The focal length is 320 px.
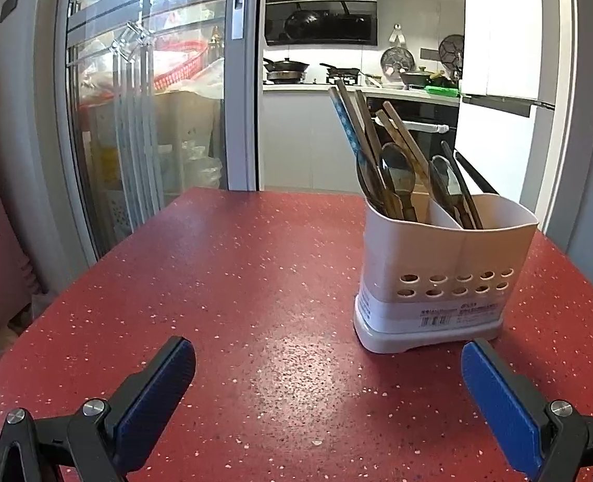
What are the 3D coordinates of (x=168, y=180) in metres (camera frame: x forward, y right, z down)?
(0.836, -0.358, -0.168)

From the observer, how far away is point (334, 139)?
2.008 m

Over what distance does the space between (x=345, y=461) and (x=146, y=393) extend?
0.168m

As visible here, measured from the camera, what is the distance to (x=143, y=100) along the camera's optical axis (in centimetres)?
70.8

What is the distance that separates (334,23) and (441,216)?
241.6 centimetres

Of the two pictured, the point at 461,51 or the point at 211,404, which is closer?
the point at 211,404

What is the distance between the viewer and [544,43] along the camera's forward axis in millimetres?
441

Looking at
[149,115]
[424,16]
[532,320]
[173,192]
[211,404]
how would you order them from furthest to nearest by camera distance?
1. [424,16]
2. [173,192]
3. [149,115]
4. [532,320]
5. [211,404]

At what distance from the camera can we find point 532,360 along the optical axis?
0.240m

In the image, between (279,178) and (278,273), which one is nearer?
(278,273)

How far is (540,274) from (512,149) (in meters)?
0.465

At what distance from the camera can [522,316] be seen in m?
0.300

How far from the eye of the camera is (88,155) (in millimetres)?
868

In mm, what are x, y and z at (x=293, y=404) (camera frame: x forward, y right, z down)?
(229, -5, 128)

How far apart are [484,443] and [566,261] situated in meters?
0.396

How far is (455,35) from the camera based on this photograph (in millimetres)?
1815

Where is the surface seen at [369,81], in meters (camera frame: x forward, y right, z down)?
(2.019, 0.487, -1.127)

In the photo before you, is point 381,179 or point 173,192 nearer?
point 381,179

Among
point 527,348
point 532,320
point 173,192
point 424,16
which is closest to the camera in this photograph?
point 527,348

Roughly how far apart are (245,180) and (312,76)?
1757 mm

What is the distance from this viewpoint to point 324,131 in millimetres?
2002

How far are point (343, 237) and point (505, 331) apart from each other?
0.278 meters

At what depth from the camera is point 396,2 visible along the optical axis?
6.000 feet
